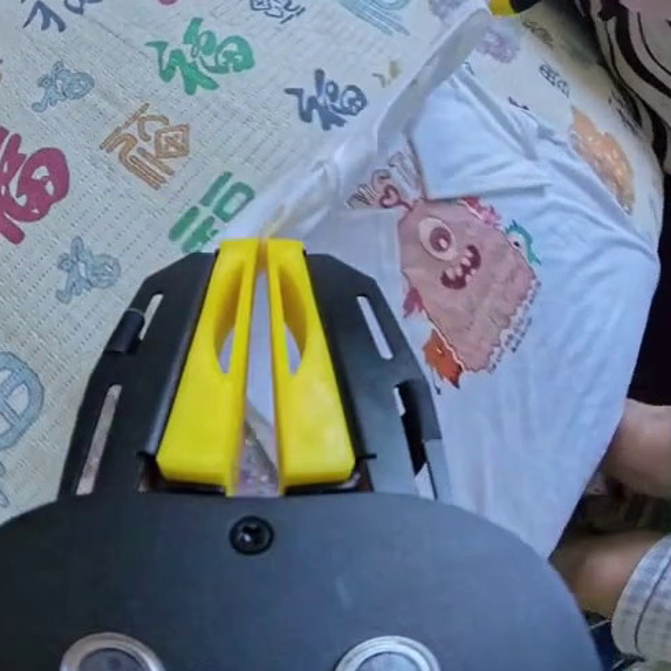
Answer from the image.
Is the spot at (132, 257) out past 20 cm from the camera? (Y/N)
Y.
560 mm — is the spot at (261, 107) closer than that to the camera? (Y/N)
Y.
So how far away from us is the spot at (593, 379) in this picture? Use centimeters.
About 46 cm.
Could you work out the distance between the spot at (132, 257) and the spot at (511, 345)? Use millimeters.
About 403 mm.
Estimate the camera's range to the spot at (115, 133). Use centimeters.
About 30 cm.
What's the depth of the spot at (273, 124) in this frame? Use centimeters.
About 35 cm.
